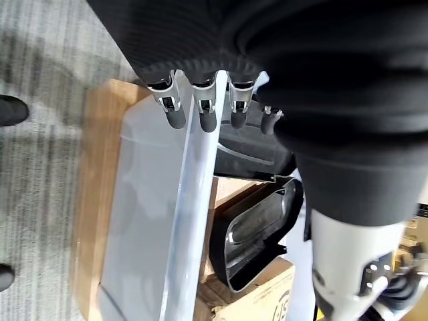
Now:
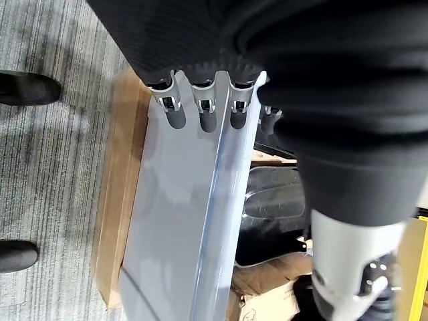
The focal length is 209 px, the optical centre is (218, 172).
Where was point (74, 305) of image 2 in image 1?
out of view
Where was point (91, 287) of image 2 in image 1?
[71, 303]
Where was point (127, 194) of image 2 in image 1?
[102, 213]
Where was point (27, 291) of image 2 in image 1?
[4, 314]
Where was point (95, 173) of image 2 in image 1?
[69, 190]
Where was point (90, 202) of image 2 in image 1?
[65, 219]
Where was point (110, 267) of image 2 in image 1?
[88, 284]
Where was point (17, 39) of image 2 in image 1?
out of view
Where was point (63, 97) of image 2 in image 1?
[31, 117]
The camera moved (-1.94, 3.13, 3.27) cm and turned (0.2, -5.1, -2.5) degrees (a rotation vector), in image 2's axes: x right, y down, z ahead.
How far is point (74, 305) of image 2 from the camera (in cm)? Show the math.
Same point in image 1: out of view, so can't triangulate
Depth by eye ≈ 58.1 cm
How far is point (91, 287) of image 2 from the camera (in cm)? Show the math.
Same point in image 1: (71, 303)
Lens distortion: small
With the camera's turn undone = (71, 303) rotated by (-0.2, 5.1, 2.5) degrees = (92, 291)
Disparity in y = 291 - 287 = 4 px, too small to triangulate
Depth by eye ≈ 60.0 cm
